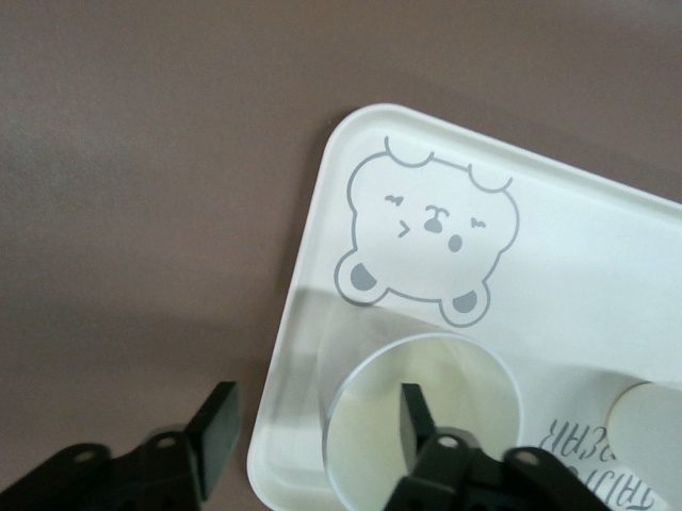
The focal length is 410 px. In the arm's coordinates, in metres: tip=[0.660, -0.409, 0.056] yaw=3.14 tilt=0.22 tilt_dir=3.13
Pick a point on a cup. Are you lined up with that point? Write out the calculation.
Cup: pixel (372, 447)
Going straight down, the gripper lands at: (318, 416)
Gap right in the image ≈ 0.033 m
Gap up in the image ≈ -0.039 m
Image right, in the arm's axes = (cos(yaw), sin(yaw)) = (cos(3.14), sin(3.14)) = (-1.000, 0.002)
Image up, in the arm's axes = (-sin(yaw), cos(yaw)) = (-0.002, -1.000)
Move = gap right · image right + gap up · image up = 0.033 · (-1.000, 0.002) + (-0.039) · (-0.002, -1.000) = (-0.033, 0.039) m
Target = tip + move = (0.660, -0.409) + (-0.033, 0.039) = (0.627, -0.370) m
Length of the move = √((-0.033)² + 0.039²) = 0.051 m
Lined up (within 0.02 m)? 0.051 ≥ 0.02, so no
